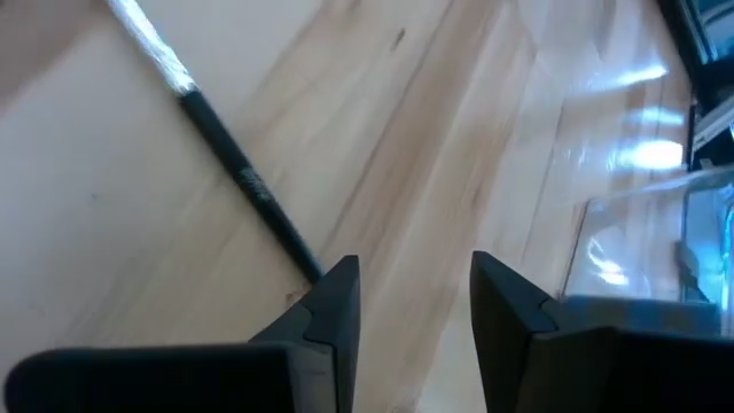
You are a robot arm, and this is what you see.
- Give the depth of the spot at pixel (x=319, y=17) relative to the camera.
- About 153 mm
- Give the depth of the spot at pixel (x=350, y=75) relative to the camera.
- About 159 mm
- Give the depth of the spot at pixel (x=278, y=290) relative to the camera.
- About 130 mm
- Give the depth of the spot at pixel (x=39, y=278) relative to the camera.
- About 93 mm
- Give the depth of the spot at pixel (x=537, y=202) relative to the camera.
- About 239 mm
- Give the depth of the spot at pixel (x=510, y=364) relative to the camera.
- About 71 mm
